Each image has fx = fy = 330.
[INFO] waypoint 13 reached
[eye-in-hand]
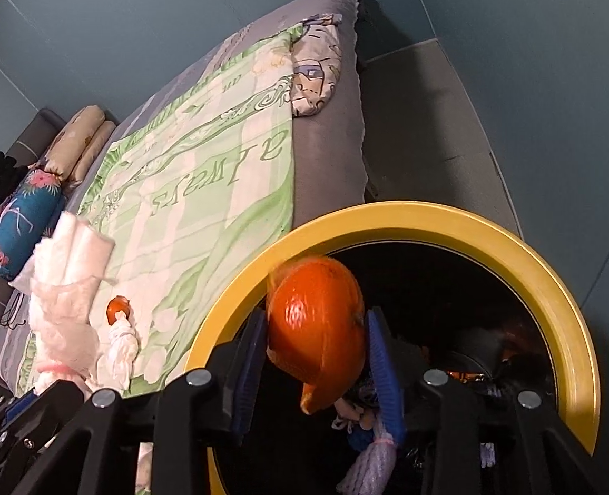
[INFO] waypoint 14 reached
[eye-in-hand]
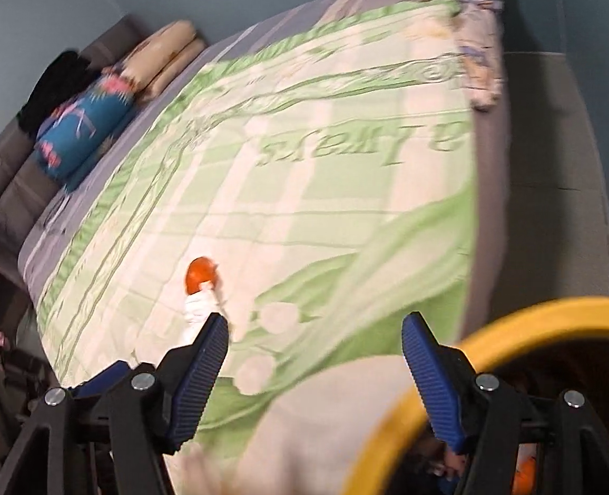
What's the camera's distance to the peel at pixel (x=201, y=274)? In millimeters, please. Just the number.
410

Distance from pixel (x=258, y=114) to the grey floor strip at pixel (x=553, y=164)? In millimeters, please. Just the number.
865

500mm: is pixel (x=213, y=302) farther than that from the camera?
no

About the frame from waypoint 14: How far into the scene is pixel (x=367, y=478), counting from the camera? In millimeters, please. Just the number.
155

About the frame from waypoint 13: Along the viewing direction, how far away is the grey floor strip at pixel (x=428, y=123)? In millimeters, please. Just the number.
1016

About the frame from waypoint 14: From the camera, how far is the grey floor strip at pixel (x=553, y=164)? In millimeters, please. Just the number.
746

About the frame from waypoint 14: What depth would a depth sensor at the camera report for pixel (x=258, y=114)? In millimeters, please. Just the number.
640

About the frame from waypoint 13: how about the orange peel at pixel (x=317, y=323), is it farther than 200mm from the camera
no

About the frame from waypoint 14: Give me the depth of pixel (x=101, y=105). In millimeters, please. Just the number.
1316

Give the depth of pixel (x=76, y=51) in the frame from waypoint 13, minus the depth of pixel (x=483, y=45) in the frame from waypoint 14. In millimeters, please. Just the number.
965

